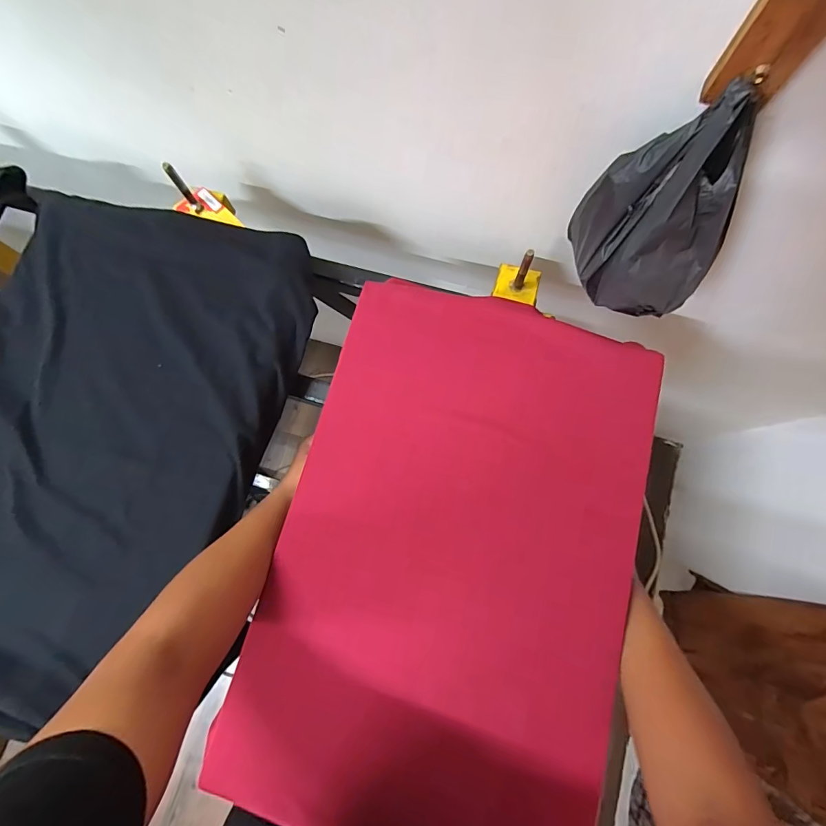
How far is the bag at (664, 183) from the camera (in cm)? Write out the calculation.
Edge pixels: (750, 79), (598, 307)
Physical span ≈ 27.5 cm
Span in pixels = √((750 − 598)² + (307 − 79)²) = 274 px
Focal length ≈ 410 px
Depth = focal length × physical span ÷ span in pixels = 410 × 27.5 ÷ 274 = 41.1 cm
